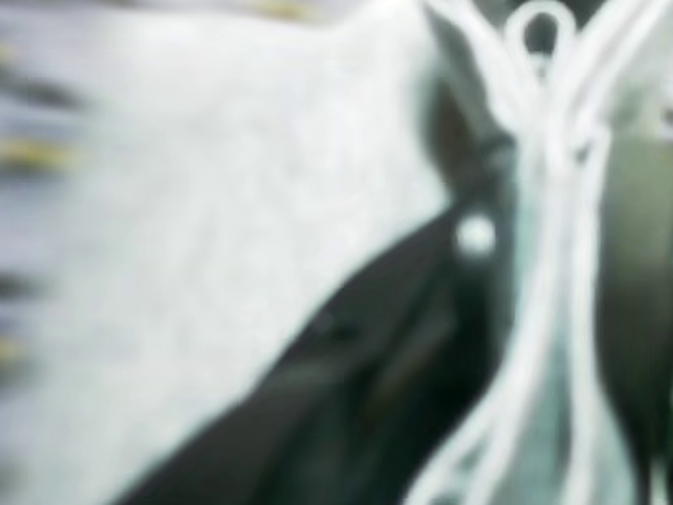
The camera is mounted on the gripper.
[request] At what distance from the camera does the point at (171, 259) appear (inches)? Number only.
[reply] 7.6
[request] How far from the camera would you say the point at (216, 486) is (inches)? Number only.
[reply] 2.8
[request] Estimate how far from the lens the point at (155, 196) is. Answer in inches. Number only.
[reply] 7.7
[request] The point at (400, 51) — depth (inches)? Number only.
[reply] 7.9
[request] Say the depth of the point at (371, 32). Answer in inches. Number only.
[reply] 7.9
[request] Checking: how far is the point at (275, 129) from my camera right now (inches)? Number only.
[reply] 7.8
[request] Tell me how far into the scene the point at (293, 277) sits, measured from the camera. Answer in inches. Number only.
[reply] 7.6
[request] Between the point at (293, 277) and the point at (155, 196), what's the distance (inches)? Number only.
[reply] 1.2
